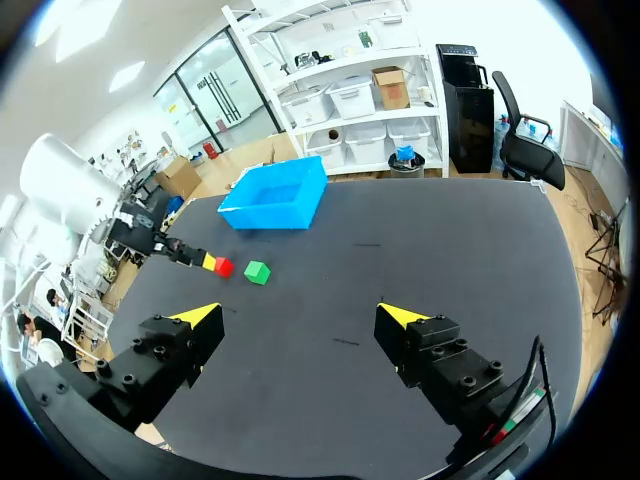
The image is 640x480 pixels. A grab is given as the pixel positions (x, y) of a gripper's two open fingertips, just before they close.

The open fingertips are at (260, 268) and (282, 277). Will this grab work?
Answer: No

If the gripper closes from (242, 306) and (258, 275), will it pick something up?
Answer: No

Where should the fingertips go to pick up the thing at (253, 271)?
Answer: [[251, 291], [267, 261]]

